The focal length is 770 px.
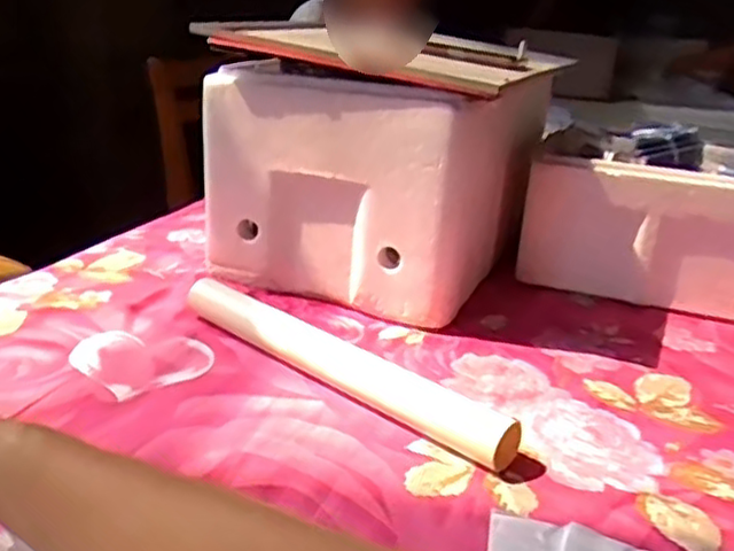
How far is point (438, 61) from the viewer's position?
2.848 feet

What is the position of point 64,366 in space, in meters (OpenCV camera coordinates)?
(-0.259, 0.078, 0.652)

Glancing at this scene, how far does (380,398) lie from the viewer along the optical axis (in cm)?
60.5

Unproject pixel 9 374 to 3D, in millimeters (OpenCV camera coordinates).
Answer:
(-298, 83, 632)

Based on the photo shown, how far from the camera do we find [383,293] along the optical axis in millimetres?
776

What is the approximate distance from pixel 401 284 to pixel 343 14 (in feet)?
5.55

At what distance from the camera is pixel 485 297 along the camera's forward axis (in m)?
0.81

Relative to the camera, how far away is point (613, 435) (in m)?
0.62

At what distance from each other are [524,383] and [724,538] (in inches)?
8.38

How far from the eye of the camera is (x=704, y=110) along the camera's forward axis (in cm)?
256.0

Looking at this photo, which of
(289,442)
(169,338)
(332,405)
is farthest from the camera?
(169,338)

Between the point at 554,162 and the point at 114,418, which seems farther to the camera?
the point at 554,162

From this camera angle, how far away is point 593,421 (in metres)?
0.64

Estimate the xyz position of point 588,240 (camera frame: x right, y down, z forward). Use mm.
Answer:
(263, -42, 933)

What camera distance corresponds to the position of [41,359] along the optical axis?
0.66 metres

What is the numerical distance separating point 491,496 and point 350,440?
0.368 ft

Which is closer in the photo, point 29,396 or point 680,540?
point 680,540

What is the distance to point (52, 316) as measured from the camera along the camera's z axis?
723 millimetres

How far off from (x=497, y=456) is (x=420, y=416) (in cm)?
6.3

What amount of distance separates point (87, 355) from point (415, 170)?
1.114 ft

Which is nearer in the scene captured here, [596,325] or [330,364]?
[330,364]

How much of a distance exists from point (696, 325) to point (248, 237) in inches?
19.13

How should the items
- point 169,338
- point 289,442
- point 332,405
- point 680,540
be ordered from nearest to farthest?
point 680,540 → point 289,442 → point 332,405 → point 169,338
